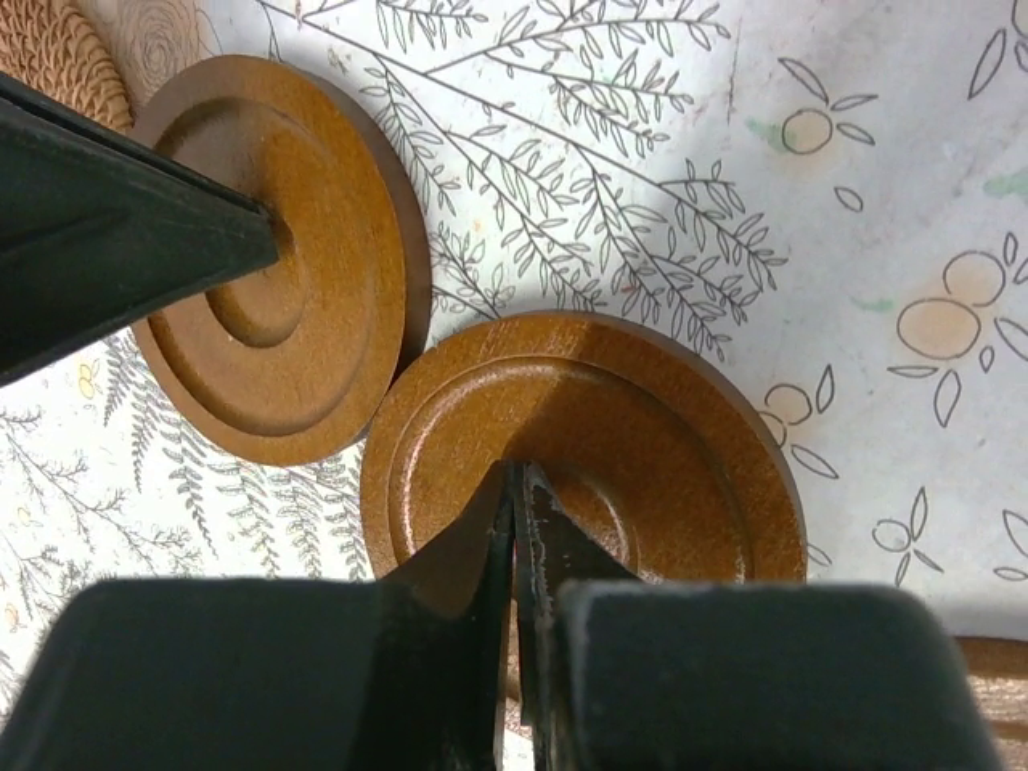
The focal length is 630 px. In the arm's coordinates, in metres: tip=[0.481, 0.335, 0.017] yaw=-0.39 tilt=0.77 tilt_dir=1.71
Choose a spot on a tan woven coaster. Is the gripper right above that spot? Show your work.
Tan woven coaster: at (52, 48)
Where the gripper would land: (531, 461)
Gap right in the picture ~ -0.157 m
Gap up in the picture ~ 0.112 m
Picture right, in the arm's axes = (cos(yaw), sin(yaw)) = (cos(-0.39), sin(-0.39)) = (0.925, -0.380)
Picture up, in the arm's axes = (-sin(yaw), cos(yaw)) = (0.380, 0.925)
Move = gap right * picture right + gap up * picture up = -0.157 * (0.925, -0.380) + 0.112 * (0.380, 0.925) = (-0.103, 0.163) m
New position = tip + move = (0.481, 0.335) + (-0.103, 0.163) = (0.378, 0.498) m
Length of the move = sqrt((-0.103)**2 + 0.163**2) = 0.193 m
Lined up (within 0.02 m)? 0.193 >= 0.02, so no
